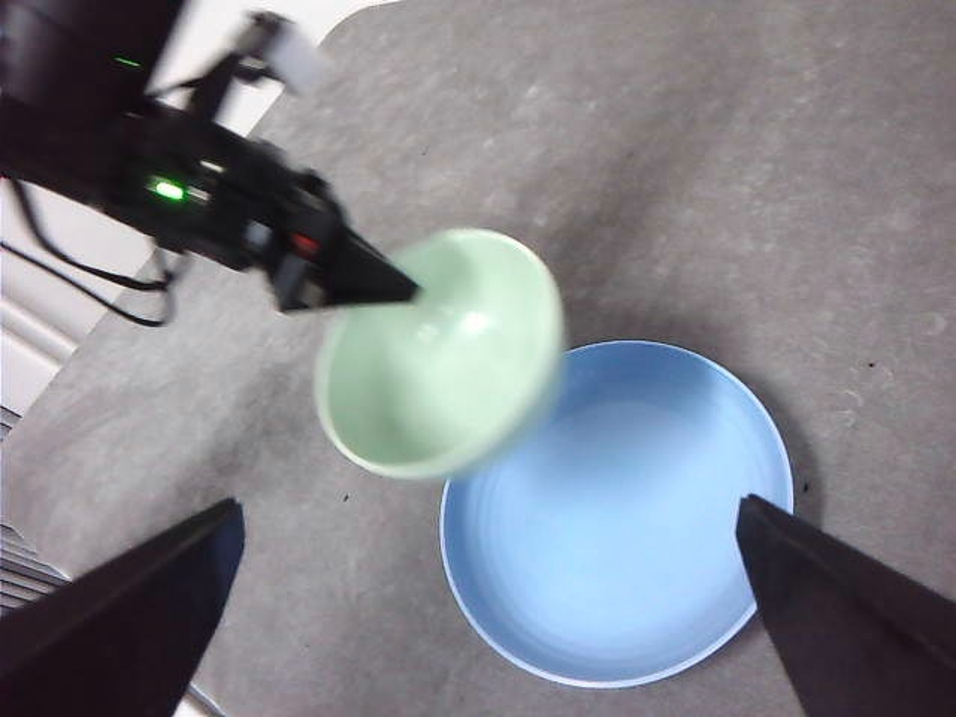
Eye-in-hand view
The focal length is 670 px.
To get my fingers lined up with the bowl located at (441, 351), which way and how far do I move sideways (cm)? A rough figure will do.
left by 3 cm
The bowl — how far ahead of the fingertips along the approach axis (cm)? A rough figure will do.
28 cm
